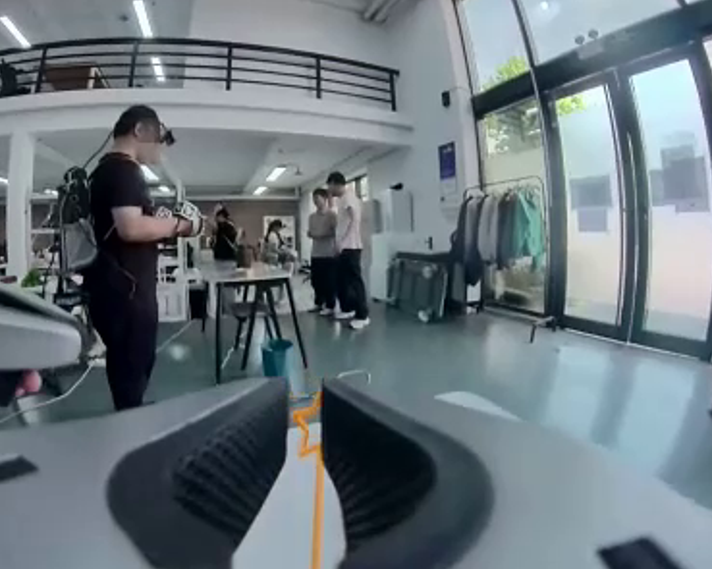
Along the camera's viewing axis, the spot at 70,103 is 2.002 metres out.
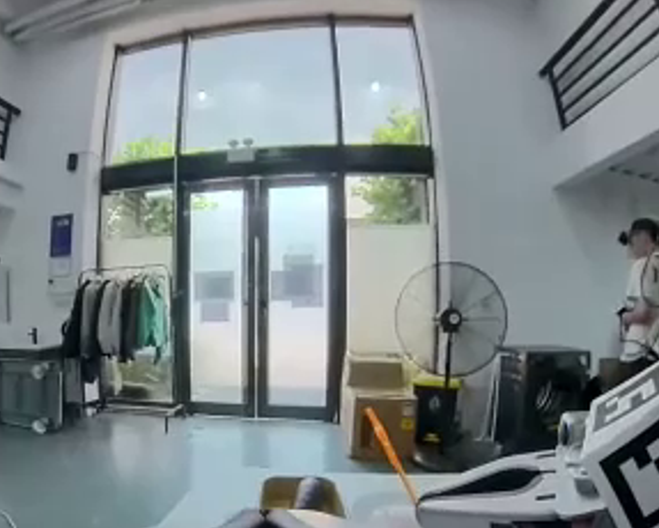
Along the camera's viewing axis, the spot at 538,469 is 0.212 metres out.
